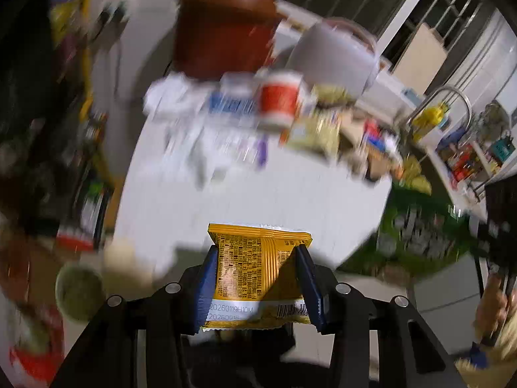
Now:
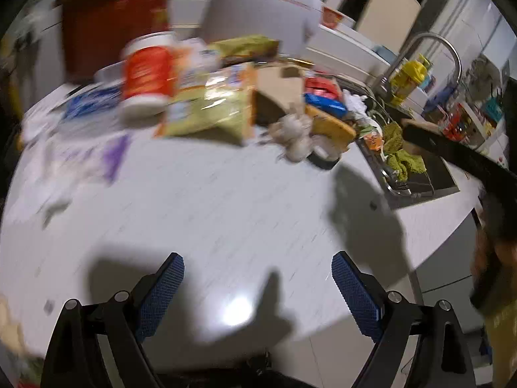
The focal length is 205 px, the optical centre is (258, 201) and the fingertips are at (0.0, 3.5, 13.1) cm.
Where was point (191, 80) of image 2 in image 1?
[302, 109]
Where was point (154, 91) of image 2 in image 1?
[289, 115]
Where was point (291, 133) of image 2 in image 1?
[357, 161]
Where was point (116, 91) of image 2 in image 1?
[249, 101]
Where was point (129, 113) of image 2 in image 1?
[266, 124]
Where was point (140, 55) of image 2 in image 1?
[282, 88]
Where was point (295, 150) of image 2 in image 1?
[358, 171]
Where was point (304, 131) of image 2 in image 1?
[364, 160]
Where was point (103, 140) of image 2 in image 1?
[246, 136]
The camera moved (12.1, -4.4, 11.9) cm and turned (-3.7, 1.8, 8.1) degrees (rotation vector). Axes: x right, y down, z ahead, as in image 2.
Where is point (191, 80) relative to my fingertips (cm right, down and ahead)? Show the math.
Same point in image 1: (302, 109)
Lens distortion: too large to triangulate
Depth by eye ~ 18.4 cm
Right of the camera ~ -7.3 cm
Down from the camera ~ -13.1 cm
From the fingertips = (right, down, depth) - fingertips = (-7.3, -13.1, 18.4) - (0.0, 3.5, 13.1) = (-7.3, -16.6, 5.3) cm
Would the fingertips close on that exact spot? no
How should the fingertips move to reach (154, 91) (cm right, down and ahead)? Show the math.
Same point in image 1: (289, 115)
Lens distortion: too large to triangulate
Depth by eye ~ 16.4 cm
Right of the camera ~ -10.4 cm
Down from the camera ~ -11.1 cm
From the fingertips = (right, down, depth) - fingertips = (-10.4, -11.1, 16.4) - (0.0, 3.5, 13.1) = (-10.4, -14.6, 3.3) cm
Would the fingertips close on that exact spot? no
